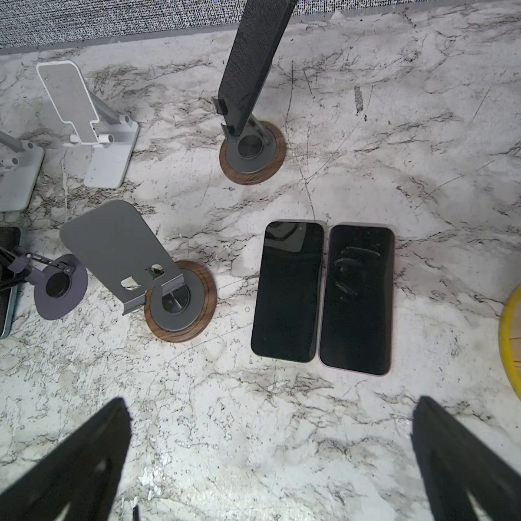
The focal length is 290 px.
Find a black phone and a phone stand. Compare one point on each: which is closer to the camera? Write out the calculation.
Black phone: pixel (285, 322), depth ≈ 32.5 cm
Phone stand: pixel (79, 109), depth ≈ 39.3 cm
Comparison: 32.5 < 39.3
Closer: black phone
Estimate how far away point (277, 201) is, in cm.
38.3
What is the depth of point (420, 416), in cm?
9.0
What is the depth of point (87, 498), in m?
0.074
